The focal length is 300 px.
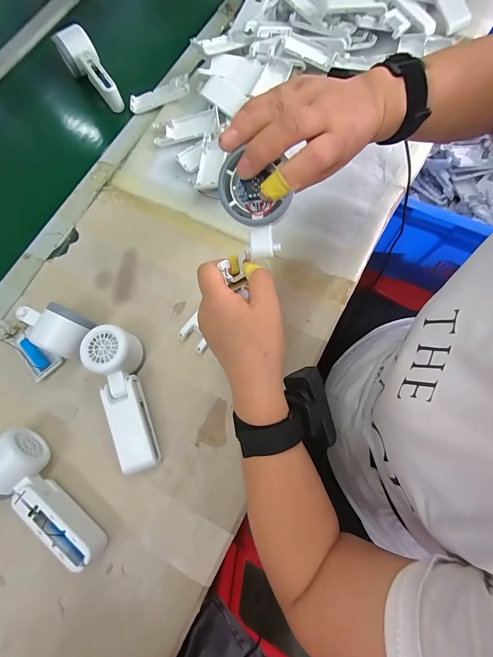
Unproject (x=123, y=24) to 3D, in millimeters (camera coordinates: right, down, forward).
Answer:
(-266, -654, 640)

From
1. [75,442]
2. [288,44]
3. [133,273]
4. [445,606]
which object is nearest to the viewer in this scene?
[445,606]

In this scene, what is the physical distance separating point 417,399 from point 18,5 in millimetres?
1200

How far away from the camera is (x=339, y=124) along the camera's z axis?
0.224m

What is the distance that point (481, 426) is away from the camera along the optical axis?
0.185 m

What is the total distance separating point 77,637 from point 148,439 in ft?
0.642

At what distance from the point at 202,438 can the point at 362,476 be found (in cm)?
21.1

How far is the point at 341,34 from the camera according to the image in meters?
0.468

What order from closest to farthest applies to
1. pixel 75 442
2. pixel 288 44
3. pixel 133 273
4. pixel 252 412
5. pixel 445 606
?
pixel 445 606 < pixel 252 412 < pixel 75 442 < pixel 133 273 < pixel 288 44

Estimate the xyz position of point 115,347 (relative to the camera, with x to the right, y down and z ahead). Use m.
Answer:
(-0.149, 0.022, 0.340)

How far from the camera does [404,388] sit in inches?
9.56

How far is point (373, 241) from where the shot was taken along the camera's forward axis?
1.342ft

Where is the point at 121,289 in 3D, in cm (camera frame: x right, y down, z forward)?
(-17.2, -5.4, 40.8)

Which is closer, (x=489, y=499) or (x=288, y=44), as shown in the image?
(x=489, y=499)

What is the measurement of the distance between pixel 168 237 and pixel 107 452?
294 millimetres

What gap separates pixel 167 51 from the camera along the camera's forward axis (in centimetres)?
70.2

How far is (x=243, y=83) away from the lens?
18.42 inches

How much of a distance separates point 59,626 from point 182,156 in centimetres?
58.9

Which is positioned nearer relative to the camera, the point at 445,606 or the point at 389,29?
the point at 445,606

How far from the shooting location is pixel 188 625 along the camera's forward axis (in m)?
0.297

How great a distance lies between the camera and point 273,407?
24.1 centimetres

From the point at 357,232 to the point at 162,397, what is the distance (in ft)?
1.132

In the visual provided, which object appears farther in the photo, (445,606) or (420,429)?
(420,429)
